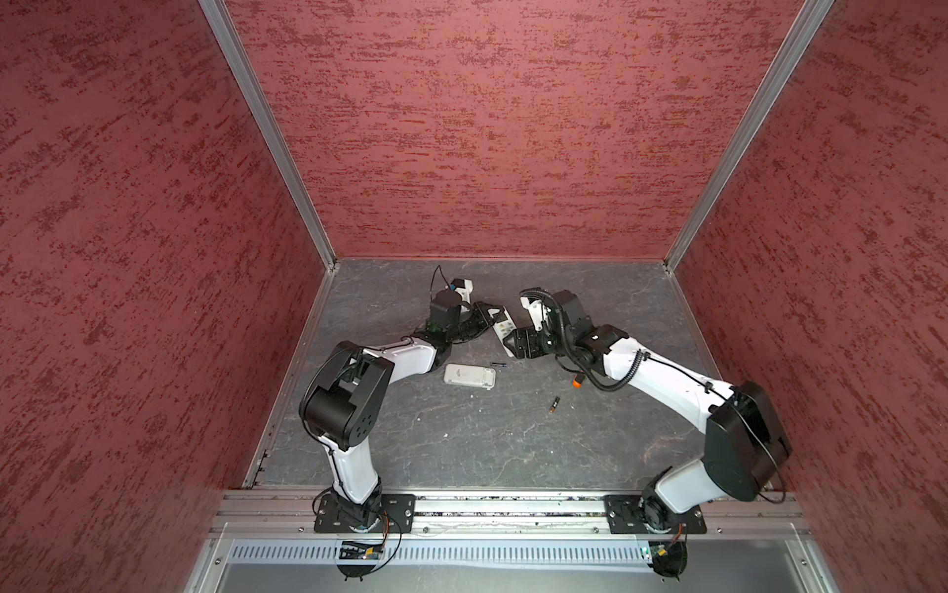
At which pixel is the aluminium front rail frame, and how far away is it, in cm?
(232, 514), 77.2 cm
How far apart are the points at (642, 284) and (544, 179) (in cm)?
48.4
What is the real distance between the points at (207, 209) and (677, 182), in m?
1.181
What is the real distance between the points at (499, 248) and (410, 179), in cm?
38.0
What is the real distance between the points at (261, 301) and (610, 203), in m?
1.007
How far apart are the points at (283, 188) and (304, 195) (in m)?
0.065
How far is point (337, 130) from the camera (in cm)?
92.5
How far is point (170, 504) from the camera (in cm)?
64.2
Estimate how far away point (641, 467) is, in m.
0.820
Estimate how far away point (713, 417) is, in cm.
44.6
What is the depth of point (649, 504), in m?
0.660
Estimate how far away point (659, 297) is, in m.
1.150
